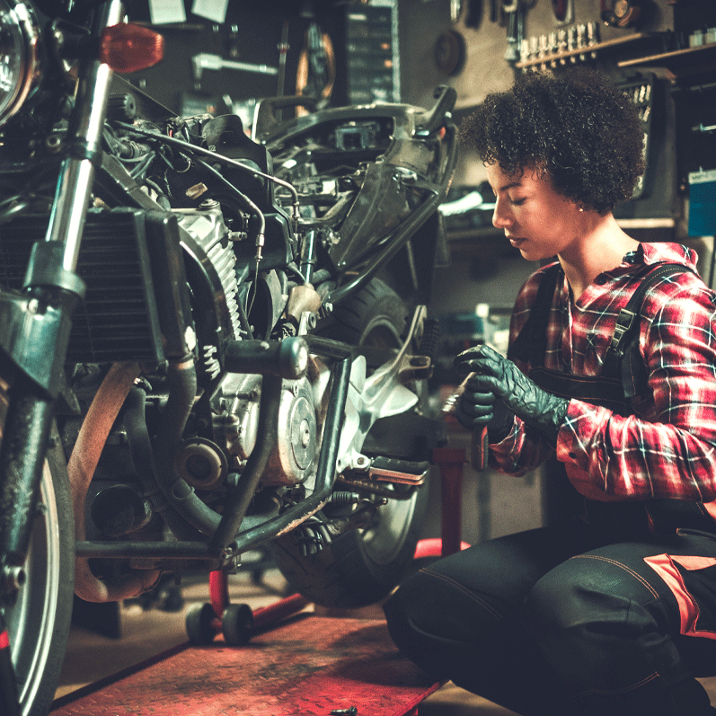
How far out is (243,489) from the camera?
4.51ft

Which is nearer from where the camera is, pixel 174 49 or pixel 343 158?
pixel 343 158

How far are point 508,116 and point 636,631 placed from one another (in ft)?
3.18

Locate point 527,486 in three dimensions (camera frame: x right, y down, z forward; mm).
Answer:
(571, 432, 2869)

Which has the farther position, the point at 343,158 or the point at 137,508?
the point at 343,158

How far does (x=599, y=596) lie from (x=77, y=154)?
1.07 metres

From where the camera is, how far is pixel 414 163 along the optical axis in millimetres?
2152

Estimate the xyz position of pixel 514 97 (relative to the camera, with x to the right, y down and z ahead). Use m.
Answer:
(0.31, -0.52, 1.70)

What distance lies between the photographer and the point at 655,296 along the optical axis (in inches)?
59.6

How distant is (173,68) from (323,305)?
2428mm

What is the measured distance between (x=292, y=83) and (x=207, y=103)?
0.54 m

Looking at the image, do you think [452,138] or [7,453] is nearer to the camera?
[7,453]

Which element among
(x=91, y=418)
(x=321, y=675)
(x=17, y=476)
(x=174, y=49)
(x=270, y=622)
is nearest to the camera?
(x=17, y=476)

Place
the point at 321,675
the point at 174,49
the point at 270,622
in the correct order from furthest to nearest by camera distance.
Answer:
1. the point at 174,49
2. the point at 270,622
3. the point at 321,675

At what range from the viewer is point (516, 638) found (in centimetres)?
169

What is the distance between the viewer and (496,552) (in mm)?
1766

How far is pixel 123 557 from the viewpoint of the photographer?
1360 millimetres

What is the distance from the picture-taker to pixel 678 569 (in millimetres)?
1481

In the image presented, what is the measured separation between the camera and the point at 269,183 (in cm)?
158

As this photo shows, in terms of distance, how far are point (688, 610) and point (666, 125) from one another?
1.68m

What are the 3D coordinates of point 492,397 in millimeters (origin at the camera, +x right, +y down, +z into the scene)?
(242, 71, 1536)

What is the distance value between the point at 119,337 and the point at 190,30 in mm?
2820

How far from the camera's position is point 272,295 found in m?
1.62
